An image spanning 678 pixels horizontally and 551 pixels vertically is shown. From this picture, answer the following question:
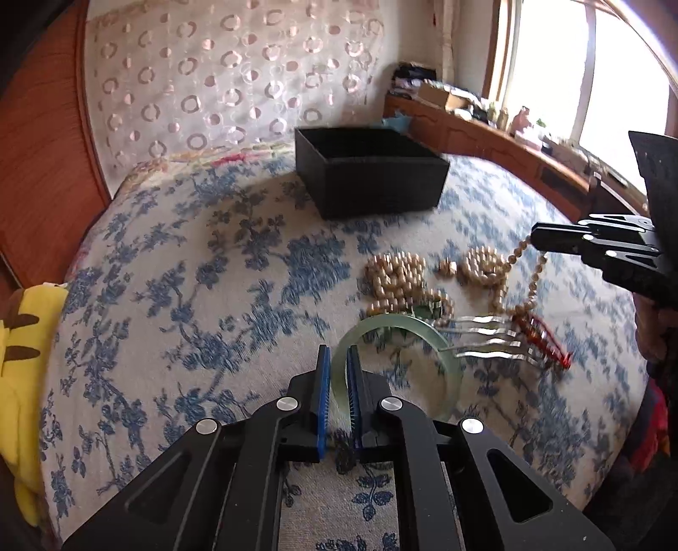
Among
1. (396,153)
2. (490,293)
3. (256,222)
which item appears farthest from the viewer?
(396,153)

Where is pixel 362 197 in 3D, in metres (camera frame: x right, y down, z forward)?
(0.020, -0.079, 0.217)

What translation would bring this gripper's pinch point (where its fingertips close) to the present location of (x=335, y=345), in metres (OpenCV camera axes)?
(-0.002, -0.003, 0.014)

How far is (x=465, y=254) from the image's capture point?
8.24 inches

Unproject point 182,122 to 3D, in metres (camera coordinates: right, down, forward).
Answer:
(-1.165, -1.243, 1.392)

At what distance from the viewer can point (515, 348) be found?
147 millimetres

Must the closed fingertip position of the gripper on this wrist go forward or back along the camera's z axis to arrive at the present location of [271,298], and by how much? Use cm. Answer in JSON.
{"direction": "forward", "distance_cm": 3.4}

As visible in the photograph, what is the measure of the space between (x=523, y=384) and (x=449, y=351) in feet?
0.208

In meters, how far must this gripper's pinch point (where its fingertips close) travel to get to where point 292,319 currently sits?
0.040

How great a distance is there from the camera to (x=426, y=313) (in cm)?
15.9

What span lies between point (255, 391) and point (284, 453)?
2.48 inches

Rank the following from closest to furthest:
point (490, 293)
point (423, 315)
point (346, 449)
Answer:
point (346, 449) → point (423, 315) → point (490, 293)

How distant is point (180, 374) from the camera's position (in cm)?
12.3

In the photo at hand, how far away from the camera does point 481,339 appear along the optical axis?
0.498ft

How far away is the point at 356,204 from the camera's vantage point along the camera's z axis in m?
0.220

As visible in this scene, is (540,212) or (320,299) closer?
(320,299)

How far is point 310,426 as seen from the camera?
7.3 centimetres

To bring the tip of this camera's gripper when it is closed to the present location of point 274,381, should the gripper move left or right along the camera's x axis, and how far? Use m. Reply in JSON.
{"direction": "left", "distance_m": 0.033}

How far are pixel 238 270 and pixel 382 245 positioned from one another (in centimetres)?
11.4

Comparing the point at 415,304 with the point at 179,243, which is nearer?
the point at 415,304

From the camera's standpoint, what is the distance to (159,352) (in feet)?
0.424

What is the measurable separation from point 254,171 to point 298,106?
1.904m

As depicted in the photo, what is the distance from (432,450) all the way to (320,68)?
225.8 cm

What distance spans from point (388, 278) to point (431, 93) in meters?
1.966

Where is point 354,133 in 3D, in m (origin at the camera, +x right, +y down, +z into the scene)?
(0.020, -0.191, 0.279)

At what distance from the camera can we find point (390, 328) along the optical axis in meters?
0.155

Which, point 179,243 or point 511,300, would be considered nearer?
point 511,300
